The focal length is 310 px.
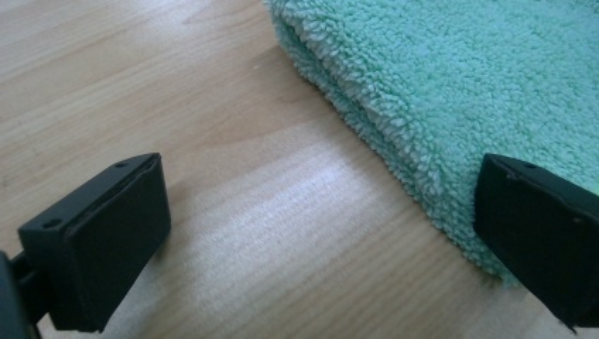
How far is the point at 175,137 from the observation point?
106 mm

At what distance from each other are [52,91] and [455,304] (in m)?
0.153

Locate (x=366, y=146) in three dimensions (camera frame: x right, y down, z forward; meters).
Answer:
(0.023, -0.008, 0.108)

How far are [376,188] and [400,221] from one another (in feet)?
0.042

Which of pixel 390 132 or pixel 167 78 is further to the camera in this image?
pixel 167 78

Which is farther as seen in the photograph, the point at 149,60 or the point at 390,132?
the point at 149,60

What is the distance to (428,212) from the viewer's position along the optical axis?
0.320 feet

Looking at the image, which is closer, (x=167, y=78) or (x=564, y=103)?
(x=564, y=103)

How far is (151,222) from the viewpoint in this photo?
0.250 feet

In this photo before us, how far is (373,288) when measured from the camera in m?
0.090

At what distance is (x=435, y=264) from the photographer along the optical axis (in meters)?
0.093

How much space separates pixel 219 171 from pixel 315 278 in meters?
0.046

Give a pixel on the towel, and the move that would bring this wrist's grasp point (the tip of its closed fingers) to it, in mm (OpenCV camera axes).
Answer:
[454,92], offset (41, -18, -18)

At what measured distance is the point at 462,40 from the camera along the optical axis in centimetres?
9.8

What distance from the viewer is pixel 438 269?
3.65 inches

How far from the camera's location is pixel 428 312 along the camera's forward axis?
8.8 cm

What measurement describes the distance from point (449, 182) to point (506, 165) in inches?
0.53

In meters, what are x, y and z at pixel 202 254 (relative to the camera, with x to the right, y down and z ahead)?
(-0.029, 0.025, 0.091)
